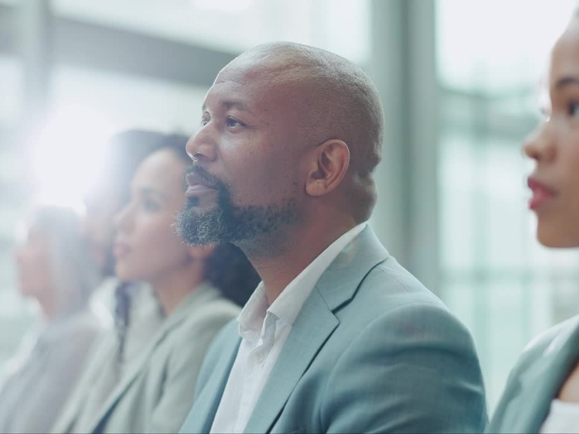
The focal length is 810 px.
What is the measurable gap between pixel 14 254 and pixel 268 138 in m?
1.78

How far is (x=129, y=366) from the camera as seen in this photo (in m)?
2.14

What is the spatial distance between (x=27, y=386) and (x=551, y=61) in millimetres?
1992

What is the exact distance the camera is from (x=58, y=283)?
2.69 metres

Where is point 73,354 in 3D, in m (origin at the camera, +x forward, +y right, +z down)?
(2.48, -0.67, 0.42)

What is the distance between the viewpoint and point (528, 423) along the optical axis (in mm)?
994

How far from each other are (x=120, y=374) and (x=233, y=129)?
3.26 feet

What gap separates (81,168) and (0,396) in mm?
950

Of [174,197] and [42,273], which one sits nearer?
[174,197]

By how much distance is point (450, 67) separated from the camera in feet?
14.6

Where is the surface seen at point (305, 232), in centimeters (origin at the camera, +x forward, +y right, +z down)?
(154, 3, 3)

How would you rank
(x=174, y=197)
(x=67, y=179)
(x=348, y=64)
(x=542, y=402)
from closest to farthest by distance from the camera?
1. (x=542, y=402)
2. (x=348, y=64)
3. (x=174, y=197)
4. (x=67, y=179)

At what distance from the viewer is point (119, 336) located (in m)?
2.31

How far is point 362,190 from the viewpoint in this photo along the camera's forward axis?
5.19 ft

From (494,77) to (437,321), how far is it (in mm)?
3234

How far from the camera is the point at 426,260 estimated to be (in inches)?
177

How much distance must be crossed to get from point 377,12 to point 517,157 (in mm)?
1142

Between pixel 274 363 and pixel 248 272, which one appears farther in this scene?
pixel 248 272

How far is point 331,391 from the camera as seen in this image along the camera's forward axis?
1304 millimetres

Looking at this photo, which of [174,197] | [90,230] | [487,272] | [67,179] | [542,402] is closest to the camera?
[542,402]

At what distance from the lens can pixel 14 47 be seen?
354 cm

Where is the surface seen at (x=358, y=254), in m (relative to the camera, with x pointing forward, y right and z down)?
(1.53, 0.13, 0.07)
